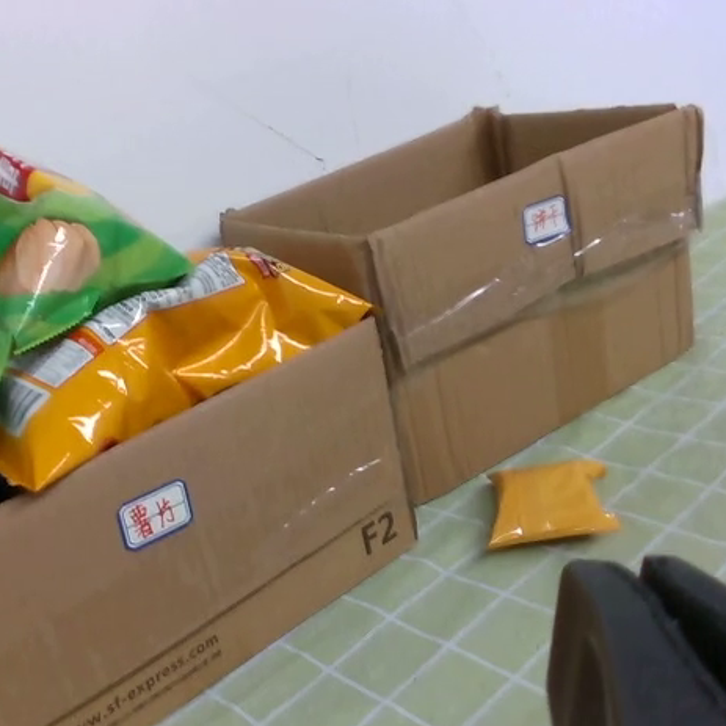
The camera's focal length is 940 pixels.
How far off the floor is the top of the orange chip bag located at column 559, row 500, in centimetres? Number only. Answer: 2.5
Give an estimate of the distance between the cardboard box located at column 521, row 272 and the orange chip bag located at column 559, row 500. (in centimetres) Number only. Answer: 13.9
